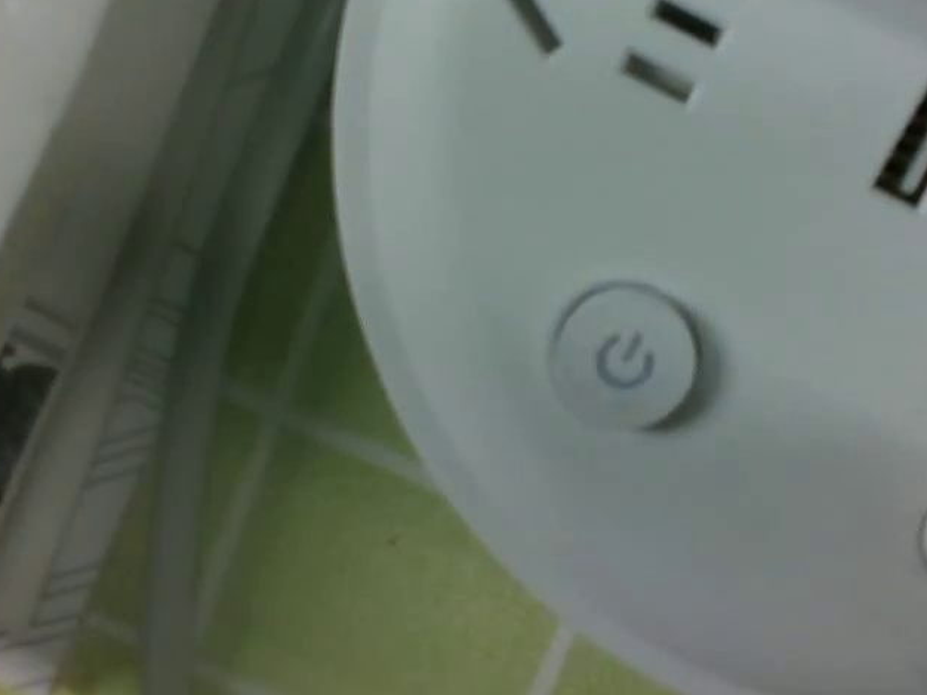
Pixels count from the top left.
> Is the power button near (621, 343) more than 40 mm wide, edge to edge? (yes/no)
No.
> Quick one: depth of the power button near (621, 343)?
Its depth is about 14.7 cm.
